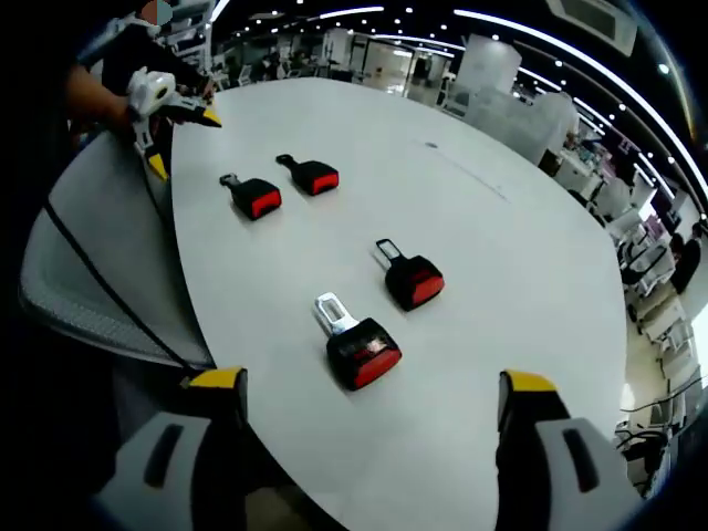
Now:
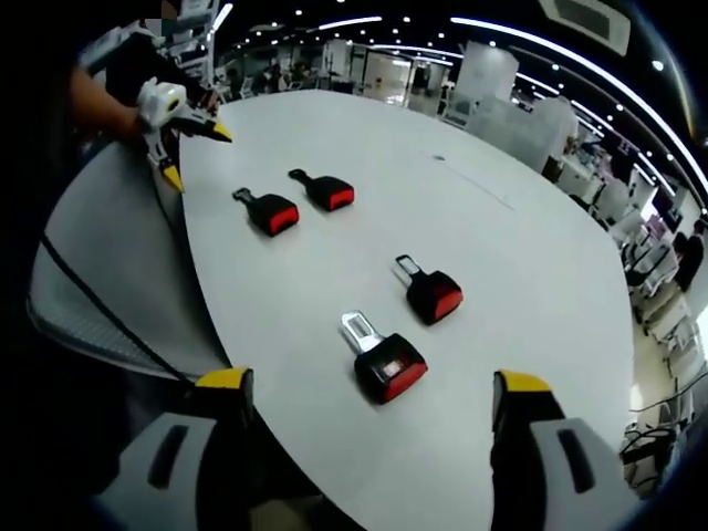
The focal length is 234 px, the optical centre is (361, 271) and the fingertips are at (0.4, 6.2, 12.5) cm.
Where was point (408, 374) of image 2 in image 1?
[381, 361]
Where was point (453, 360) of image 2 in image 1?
[431, 348]
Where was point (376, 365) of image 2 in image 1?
[347, 350]
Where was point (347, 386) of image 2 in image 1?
[319, 371]
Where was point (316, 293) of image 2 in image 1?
[294, 278]
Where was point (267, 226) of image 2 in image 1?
[249, 210]
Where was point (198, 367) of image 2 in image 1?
[180, 350]
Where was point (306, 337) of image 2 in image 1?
[282, 322]
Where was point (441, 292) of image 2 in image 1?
[421, 277]
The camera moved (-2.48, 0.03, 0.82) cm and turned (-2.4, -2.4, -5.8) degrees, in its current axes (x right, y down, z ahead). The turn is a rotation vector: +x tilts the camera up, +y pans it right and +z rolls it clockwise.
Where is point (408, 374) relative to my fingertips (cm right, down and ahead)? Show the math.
In image 1: (381, 361)
Lens distortion: too large to triangulate
Estimated depth ≈ 17.4 cm
Right of the camera ≈ 3.8 cm
Down from the camera ≈ 8.4 cm
From the fingertips = (right, down, depth) − fingertips = (3.8, 8.4, 17.4) − (0.4, 6.2, 12.5) = (3.4, 2.2, 4.9) cm
Is that point where the fingertips would close? no
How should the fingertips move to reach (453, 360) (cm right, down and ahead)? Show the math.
In image 1: (431, 348)
Lens distortion: too large to triangulate
Estimated depth ≈ 20.9 cm
Right of the camera ≈ 9.1 cm
Down from the camera ≈ 8.9 cm
From the fingertips = (right, down, depth) − fingertips = (9.1, 8.9, 20.9) − (0.4, 6.2, 12.5) = (8.7, 2.7, 8.4) cm
Is that point where the fingertips would close? no
